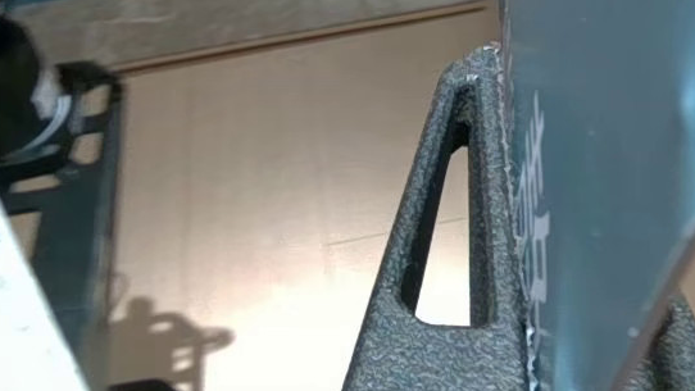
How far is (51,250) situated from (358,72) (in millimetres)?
917

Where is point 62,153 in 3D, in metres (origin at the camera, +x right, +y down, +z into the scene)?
(-0.195, -0.030, 0.589)

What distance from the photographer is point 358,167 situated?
4.218ft

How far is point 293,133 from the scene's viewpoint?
4.438 feet

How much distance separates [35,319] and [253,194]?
90.2cm

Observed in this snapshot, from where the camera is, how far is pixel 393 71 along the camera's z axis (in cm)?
140.2

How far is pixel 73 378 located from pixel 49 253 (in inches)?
5.88

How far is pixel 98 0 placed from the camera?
1.632 m

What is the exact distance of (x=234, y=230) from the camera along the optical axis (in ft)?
4.128

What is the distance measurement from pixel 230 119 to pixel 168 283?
1.024 feet

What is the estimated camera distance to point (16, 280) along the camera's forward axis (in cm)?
37.5

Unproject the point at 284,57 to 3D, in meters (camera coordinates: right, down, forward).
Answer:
(-0.111, -0.247, 1.467)

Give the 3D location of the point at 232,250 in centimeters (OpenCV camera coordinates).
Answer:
(-16.4, 7.7, 123.6)

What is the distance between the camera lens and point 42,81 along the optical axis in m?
0.576

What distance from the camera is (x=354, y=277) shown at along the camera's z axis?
1.168m

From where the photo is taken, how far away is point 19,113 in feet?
1.836

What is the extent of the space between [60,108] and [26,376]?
9.97 inches

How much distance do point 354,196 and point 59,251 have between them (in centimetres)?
72.5
